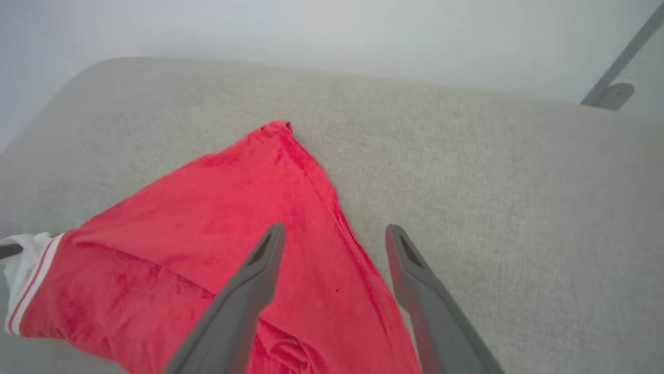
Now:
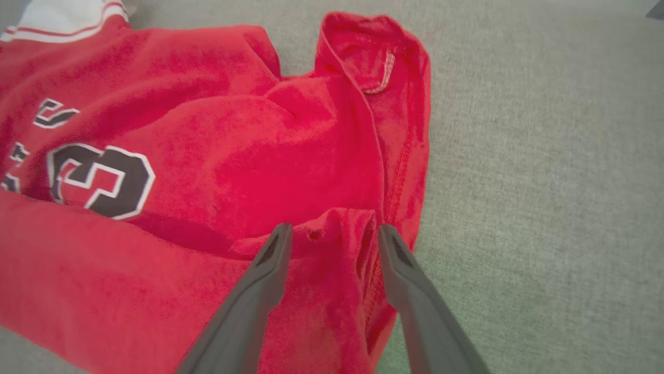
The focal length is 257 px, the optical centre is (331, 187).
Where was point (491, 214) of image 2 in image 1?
[454, 230]
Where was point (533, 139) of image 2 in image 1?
[480, 188]
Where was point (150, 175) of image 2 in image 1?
moved
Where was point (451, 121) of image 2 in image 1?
[431, 177]
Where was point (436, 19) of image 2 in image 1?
[424, 112]
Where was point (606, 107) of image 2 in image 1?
[528, 168]
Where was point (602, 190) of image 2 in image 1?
[521, 218]
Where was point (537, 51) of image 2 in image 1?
[487, 133]
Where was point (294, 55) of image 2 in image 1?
[336, 134]
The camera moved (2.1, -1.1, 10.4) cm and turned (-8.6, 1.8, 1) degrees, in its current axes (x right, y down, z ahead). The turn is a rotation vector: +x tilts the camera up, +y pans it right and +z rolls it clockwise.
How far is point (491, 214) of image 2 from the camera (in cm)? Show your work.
In image 1: (454, 230)
Lens distortion: small
With the camera's turn undone = (454, 230) rotated by (8.6, -1.8, -1) degrees = (443, 189)
Parallax in x = 443 - 491 = -48 px
Pixels from centre = 443 - 331 = 112 px
Depth = (focal length * move right - pixels from centre * move ahead) / parallax = (257 * 2.1 - 112 * 10.4) / (-48) = (539.7 - 1164.8) / (-48) = -625.1 / (-48) = 13.0 cm
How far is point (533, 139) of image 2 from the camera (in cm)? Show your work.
In image 1: (480, 188)
Lens distortion: small
With the camera's turn undone = (480, 188) rotated by (8.6, -1.8, -1) degrees = (471, 147)
Parallax in x = 471 - 533 = -62 px
Pixels from centre = 471 - 331 = 140 px
Depth = (focal length * move right - pixels from centre * move ahead) / parallax = (257 * 2.1 - 140 * 10.4) / (-62) = (539.7 - 1456) / (-62) = -916.3 / (-62) = 14.8 cm
